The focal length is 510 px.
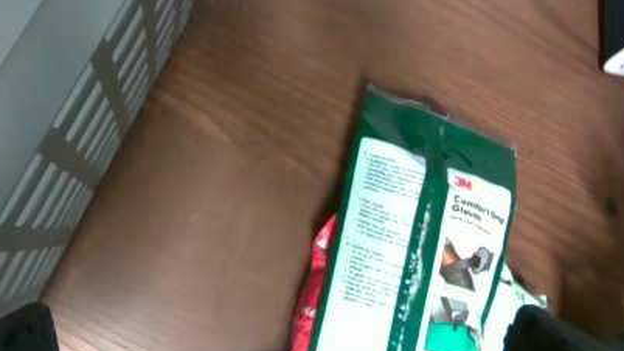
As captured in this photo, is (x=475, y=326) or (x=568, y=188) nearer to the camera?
(x=475, y=326)

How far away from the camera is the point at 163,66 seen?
0.386 meters

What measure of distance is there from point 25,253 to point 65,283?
0.133 meters

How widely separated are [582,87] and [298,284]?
0.316 m

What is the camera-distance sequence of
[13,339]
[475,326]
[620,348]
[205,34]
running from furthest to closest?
[205,34]
[475,326]
[620,348]
[13,339]

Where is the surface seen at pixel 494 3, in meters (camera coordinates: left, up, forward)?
(-0.166, 0.157, 0.466)

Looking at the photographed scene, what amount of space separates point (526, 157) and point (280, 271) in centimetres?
23.6

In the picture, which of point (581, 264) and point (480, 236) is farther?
point (581, 264)

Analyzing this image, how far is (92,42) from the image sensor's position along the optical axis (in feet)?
0.595

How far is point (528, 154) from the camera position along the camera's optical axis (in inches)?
17.67

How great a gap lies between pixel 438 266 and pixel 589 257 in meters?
0.168

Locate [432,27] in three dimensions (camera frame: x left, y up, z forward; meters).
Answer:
(-0.105, 0.131, 0.447)

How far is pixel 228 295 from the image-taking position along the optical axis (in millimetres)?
373

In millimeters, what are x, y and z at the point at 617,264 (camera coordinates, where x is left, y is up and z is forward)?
(-260, -76, 451)

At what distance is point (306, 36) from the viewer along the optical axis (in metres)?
0.419

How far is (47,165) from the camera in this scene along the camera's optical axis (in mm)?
194

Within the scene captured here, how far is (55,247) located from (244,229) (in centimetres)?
13.7

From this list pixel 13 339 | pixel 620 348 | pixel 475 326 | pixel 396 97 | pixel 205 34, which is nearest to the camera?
pixel 13 339

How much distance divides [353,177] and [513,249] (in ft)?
0.531

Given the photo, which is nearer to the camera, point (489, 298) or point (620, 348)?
point (620, 348)

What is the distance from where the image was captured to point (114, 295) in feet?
1.163

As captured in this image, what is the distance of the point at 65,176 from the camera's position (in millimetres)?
230

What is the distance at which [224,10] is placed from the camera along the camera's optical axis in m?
0.406
